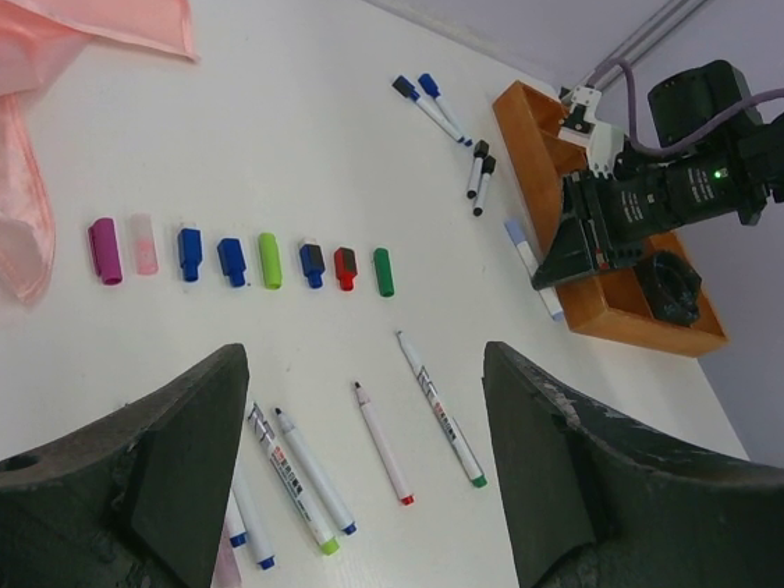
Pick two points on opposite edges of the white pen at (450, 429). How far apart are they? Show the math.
Actual size ≈ 13.1 cm
Edges: (397, 332), (482, 486)
Size in pixels = √((482 − 397)² + (486 − 332)²) = 176 px
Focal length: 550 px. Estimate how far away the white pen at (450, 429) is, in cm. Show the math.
Depth = focal length × actual size ÷ size in pixels = 550 × 13.1 ÷ 176 = 40.9 cm
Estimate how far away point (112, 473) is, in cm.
7.1
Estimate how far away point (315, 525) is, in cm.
31.0
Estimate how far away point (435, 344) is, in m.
0.450
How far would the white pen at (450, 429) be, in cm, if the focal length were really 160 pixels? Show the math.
Depth = focal length × actual size ÷ size in pixels = 160 × 13.1 ÷ 176 = 11.9 cm
